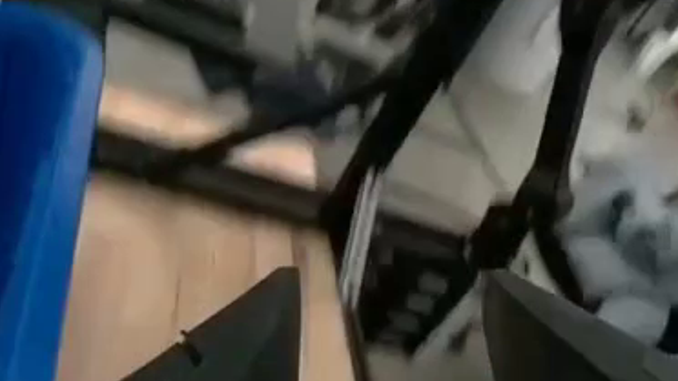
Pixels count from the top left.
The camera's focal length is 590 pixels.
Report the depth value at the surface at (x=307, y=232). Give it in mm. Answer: 729 millimeters
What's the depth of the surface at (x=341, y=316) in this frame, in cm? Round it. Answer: 65 centimeters
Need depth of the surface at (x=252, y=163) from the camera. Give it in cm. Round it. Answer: 78 centimeters
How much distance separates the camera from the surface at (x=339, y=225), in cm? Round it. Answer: 73 centimeters
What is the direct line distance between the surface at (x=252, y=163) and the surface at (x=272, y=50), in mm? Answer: 234 millimeters
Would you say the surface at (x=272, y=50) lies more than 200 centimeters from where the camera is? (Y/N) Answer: N
